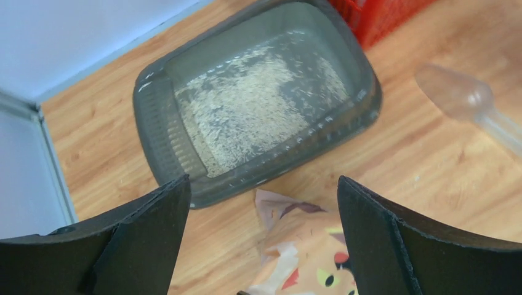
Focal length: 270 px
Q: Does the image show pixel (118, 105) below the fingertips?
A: no
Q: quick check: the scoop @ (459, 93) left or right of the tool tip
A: right
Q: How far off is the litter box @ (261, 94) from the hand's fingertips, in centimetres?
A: about 33.7 centimetres
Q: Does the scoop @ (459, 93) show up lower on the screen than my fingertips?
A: no
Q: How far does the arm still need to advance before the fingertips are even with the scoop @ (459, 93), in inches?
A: about 9.6 inches
